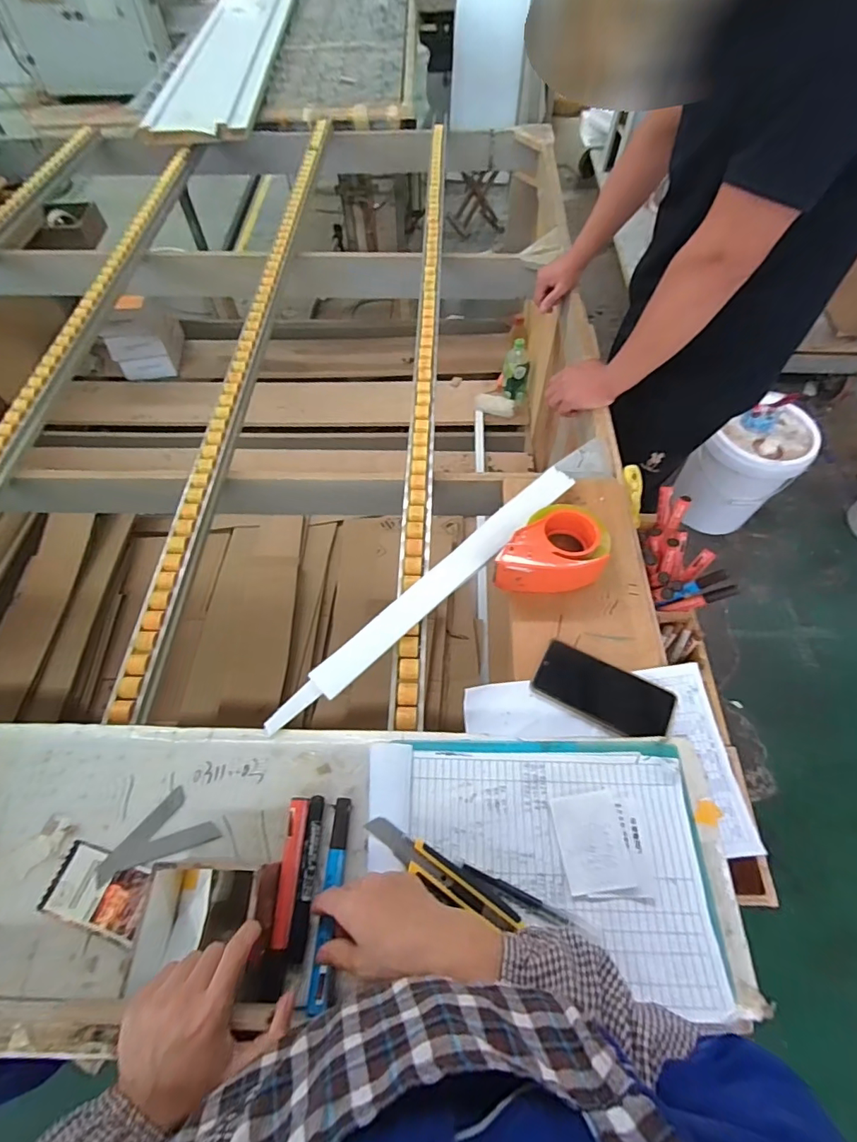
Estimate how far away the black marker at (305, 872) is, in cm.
48.2
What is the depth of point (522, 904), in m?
0.462
